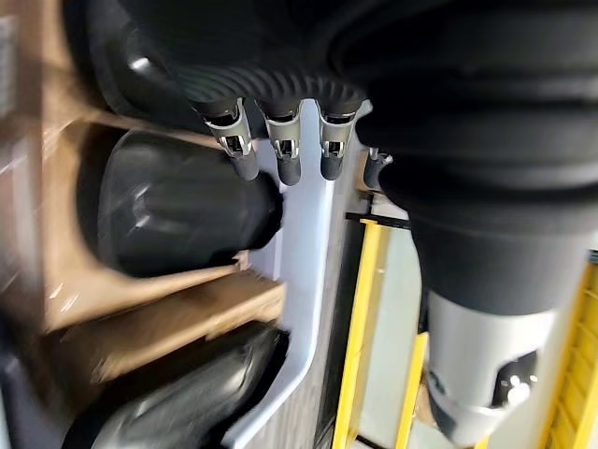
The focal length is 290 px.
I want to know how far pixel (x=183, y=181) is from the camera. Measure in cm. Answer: 30.9cm.
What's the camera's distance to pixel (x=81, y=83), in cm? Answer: 22.0cm.
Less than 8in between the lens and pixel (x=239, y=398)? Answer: No.
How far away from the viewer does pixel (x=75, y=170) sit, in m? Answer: 0.227m.
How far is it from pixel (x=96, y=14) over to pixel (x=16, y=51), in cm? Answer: 6.1cm.
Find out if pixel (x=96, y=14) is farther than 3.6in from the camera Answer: Yes.
